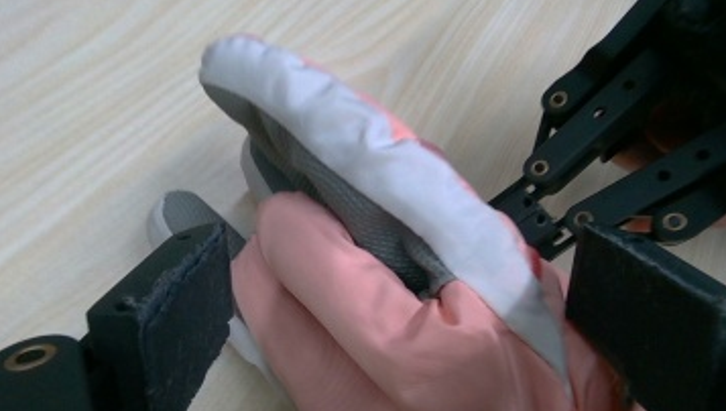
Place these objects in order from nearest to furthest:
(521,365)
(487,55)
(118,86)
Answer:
(521,365) → (118,86) → (487,55)

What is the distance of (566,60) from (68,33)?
0.916 ft

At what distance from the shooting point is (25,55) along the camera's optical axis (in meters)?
0.197

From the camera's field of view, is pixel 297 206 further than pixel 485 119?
No

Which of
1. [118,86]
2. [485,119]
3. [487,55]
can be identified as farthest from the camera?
[487,55]

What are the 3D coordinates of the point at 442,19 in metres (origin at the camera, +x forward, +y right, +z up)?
(0.276, 0.049, 0.115)

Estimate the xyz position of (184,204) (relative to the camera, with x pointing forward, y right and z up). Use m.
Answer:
(0.149, -0.061, 0.000)

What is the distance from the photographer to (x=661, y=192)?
11.9 cm

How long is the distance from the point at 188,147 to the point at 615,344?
0.568 feet

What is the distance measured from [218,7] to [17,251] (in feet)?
0.510

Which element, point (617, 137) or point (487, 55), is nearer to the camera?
point (617, 137)

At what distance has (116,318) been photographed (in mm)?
60

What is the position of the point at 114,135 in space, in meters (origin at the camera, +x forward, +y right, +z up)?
(0.186, -0.105, 0.030)

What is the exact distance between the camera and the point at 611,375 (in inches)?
3.29

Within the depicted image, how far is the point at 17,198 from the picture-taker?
0.537 feet

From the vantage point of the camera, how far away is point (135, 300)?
0.063 meters

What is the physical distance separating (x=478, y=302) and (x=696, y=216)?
0.230ft

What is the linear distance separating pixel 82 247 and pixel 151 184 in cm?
3.5

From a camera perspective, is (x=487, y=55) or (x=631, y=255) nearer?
(x=631, y=255)

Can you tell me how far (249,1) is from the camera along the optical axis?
0.247 meters

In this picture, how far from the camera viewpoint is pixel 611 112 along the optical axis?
0.426ft

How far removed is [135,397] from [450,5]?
0.286 meters

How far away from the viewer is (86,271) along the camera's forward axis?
155 millimetres
